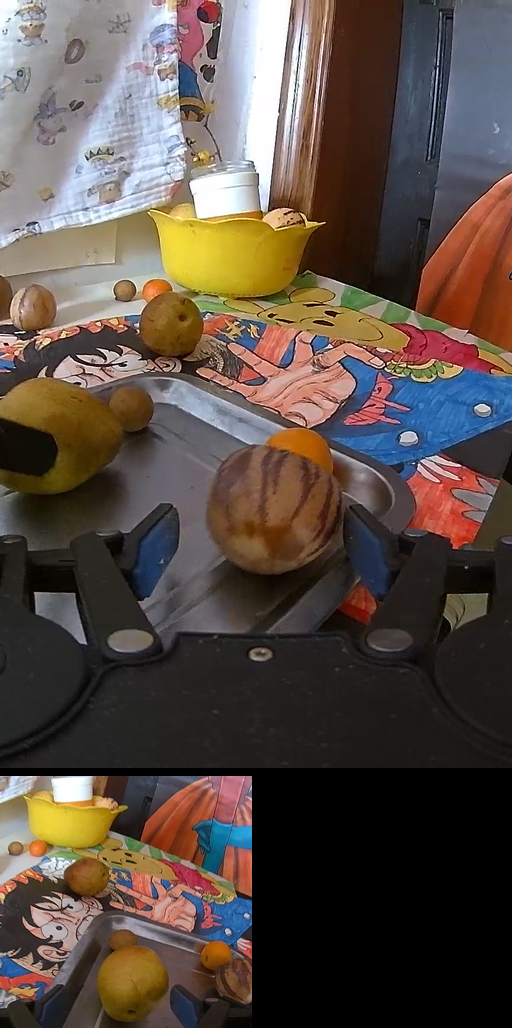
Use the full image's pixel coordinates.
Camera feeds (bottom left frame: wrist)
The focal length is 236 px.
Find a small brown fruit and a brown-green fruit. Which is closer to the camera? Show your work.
Small brown fruit: at (123, 939), depth: about 23.6 cm
Brown-green fruit: at (87, 877), depth: about 29.1 cm
Compare the depths: 23.6 < 29.1
Closer: small brown fruit
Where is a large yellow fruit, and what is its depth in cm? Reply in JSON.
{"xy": [133, 983], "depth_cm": 15.5}
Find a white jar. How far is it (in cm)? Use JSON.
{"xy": [72, 788], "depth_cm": 37.8}
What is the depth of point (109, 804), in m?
0.417
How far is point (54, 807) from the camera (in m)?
0.365
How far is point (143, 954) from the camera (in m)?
0.170
